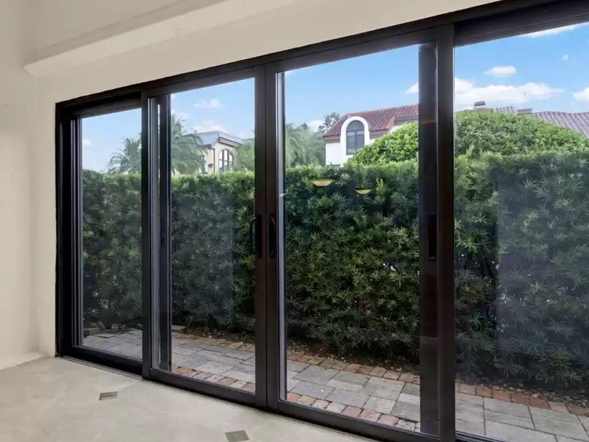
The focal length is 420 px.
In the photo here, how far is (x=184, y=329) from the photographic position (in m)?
2.78

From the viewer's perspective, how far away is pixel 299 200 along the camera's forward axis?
2388 mm

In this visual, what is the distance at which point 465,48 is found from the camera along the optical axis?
2117 millimetres

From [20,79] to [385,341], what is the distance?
321 cm

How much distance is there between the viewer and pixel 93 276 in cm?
316

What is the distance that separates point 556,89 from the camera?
202cm

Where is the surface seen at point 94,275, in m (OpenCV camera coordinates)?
(-1.61, 0.43, 3.16)

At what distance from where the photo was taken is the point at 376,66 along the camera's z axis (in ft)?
7.30

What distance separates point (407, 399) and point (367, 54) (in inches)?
69.6

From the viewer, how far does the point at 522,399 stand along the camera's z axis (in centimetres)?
210

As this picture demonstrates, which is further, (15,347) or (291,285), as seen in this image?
(15,347)

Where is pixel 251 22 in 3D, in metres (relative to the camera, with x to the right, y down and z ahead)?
(-0.25, -1.14, 2.37)

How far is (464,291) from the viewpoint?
2.13 metres

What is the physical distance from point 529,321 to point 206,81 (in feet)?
7.06

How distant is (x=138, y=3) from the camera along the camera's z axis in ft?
8.13

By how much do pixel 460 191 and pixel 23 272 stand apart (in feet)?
10.3

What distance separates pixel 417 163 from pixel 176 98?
63.4 inches

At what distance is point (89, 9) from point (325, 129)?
6.13 feet

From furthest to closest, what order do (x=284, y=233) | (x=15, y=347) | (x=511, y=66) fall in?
(x=15, y=347), (x=284, y=233), (x=511, y=66)

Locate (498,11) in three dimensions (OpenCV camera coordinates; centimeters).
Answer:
(88, -93, 197)

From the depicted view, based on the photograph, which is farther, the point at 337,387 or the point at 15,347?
the point at 15,347

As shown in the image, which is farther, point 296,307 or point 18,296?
point 18,296

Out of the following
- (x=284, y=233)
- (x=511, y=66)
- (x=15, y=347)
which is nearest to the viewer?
(x=511, y=66)
